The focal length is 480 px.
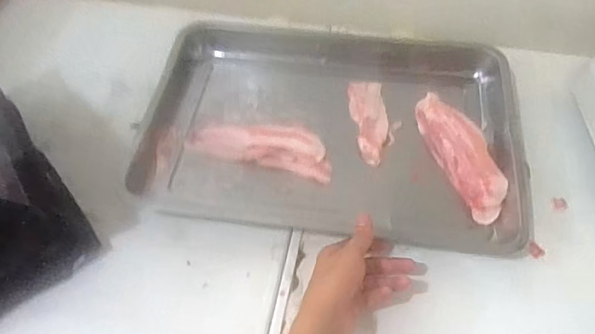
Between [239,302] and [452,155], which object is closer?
[239,302]

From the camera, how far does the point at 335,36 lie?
2.500 feet

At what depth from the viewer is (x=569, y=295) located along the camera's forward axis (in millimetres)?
548

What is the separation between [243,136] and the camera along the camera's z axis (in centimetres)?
67.0

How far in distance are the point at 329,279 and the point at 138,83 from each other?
474mm

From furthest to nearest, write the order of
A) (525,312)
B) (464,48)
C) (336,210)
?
(464,48) → (336,210) → (525,312)

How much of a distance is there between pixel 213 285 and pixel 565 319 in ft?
1.30

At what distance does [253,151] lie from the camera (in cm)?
64.9

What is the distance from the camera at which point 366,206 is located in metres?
0.61

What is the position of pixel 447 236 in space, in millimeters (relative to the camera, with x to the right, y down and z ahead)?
(185, 86, 599)

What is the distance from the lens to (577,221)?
0.61 m

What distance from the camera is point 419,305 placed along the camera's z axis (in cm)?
54.4

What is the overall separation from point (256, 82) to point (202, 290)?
327mm

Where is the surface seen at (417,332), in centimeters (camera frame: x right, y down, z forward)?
(13.1, 18.2, 53.0)

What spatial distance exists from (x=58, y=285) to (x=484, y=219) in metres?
0.51

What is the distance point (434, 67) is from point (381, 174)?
209mm

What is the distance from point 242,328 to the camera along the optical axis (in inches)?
21.05

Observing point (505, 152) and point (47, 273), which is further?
point (505, 152)

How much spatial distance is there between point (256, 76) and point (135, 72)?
0.20 meters

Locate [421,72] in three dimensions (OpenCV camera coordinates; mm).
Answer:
(188, -144, 735)

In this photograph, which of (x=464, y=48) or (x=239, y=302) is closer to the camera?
(x=239, y=302)

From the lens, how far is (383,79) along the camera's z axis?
0.73m

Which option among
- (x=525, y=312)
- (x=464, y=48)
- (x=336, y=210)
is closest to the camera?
(x=525, y=312)
